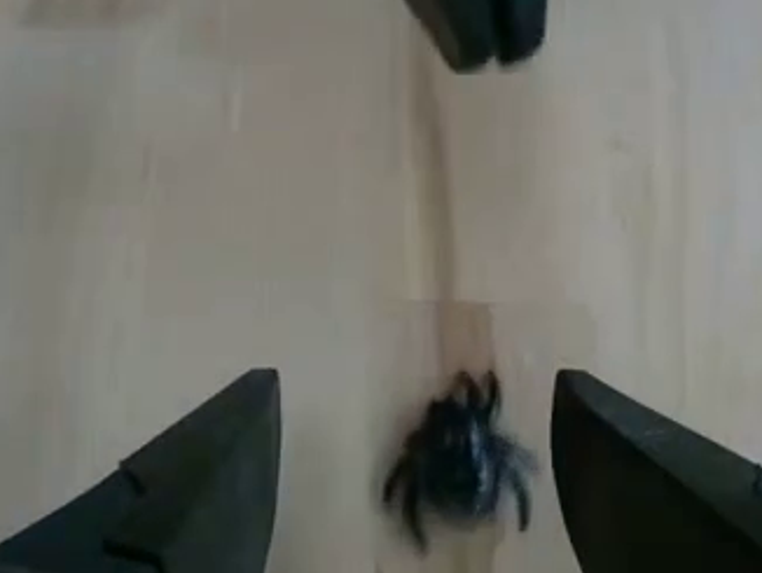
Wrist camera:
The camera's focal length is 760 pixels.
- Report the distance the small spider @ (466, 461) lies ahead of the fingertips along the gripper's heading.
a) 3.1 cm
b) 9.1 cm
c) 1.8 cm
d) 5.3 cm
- c)
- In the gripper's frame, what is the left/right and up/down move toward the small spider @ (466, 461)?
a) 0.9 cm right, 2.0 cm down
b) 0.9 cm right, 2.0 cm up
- a)
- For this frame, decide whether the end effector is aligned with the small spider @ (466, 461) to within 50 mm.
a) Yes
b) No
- a)
